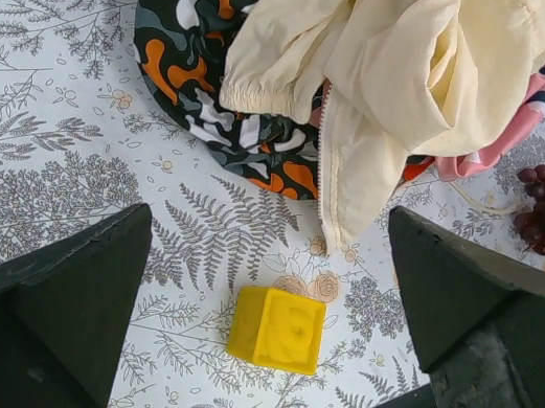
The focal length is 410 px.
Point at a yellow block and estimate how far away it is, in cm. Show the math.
Position in the image: (275, 326)
Endpoints: (232, 319), (321, 338)
Apparent size = sqrt((321 - 232)**2 + (338 - 319)**2) = 91 px
True size ~ 7.2 cm
Distance from the camera = focal length * true size / apparent size = 410 * 7.2 / 91 = 32.4 cm
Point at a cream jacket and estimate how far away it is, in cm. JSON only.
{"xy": [406, 41], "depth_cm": 21.8}
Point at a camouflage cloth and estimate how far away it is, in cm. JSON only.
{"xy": [198, 21], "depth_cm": 30.6}
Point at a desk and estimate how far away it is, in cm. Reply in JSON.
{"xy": [31, 114], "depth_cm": 30.7}
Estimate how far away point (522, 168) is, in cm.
57.6
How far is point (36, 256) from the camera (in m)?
0.09
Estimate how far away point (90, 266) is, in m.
0.10
